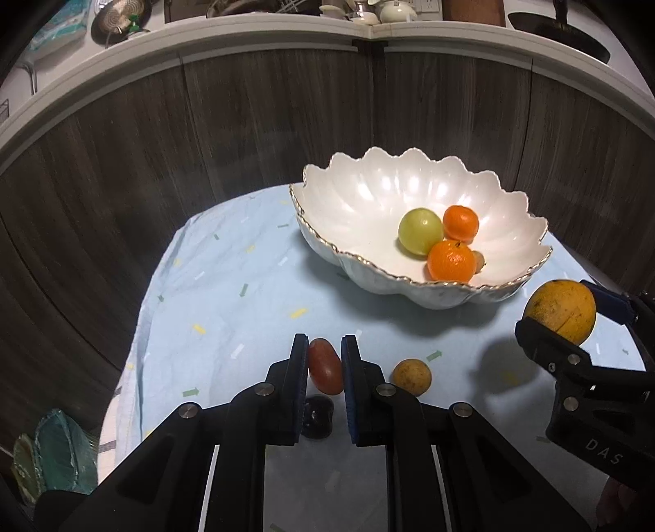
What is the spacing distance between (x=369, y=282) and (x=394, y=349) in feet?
0.192

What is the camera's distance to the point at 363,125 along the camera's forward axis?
0.560 m

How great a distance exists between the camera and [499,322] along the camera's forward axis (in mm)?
190

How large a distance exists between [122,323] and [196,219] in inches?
11.56

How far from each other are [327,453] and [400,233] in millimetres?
208

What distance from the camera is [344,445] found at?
0.449ft

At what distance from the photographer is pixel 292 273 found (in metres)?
0.255

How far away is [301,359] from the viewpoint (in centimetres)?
9.5

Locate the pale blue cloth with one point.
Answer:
[229, 286]

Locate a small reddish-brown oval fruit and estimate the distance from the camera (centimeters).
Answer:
(325, 372), 12.2 centimeters

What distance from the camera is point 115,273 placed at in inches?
13.71

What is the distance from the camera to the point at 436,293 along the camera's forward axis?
0.498 ft

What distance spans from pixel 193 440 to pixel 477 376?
0.630ft

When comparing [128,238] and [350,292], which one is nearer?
[350,292]

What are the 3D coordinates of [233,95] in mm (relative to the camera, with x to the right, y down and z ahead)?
(-160, -318, 334)

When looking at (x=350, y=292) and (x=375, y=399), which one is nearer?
(x=375, y=399)

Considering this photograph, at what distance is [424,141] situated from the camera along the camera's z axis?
49.3cm

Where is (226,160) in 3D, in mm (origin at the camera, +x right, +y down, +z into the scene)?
(-180, -215, 400)

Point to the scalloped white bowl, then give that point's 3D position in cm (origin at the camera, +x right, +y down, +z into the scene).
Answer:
(356, 205), at (4.3, -9.6, 32.4)

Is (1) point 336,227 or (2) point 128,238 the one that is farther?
(2) point 128,238
